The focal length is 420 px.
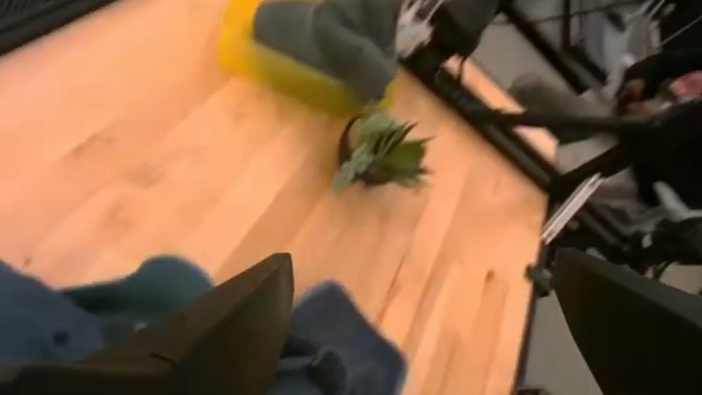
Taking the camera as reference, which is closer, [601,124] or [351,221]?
[351,221]

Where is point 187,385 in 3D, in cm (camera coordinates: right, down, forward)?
(-2.4, 2.7, 6.3)

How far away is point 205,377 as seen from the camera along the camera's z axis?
6.8 centimetres

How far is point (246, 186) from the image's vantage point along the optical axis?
51.8 cm

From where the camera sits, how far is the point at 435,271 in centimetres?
60.3

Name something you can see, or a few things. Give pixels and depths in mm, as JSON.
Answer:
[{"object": "grey hat", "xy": [331, 30], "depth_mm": 553}]

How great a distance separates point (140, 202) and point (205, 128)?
121 millimetres

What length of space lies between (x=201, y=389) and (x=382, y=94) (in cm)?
54.0

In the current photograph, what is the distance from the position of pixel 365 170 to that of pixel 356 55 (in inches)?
5.89

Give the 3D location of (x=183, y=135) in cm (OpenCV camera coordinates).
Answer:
(-19.4, -7.3, 50.6)

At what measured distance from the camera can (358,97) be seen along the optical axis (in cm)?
57.7

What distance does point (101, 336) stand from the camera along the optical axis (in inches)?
12.47

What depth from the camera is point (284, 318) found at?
0.334 ft

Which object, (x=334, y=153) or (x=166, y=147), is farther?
(x=334, y=153)

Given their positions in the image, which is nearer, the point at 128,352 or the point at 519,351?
the point at 128,352

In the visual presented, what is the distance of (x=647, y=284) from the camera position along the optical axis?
7.7cm

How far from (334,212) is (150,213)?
21.5 centimetres

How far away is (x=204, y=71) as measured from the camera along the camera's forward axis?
557mm
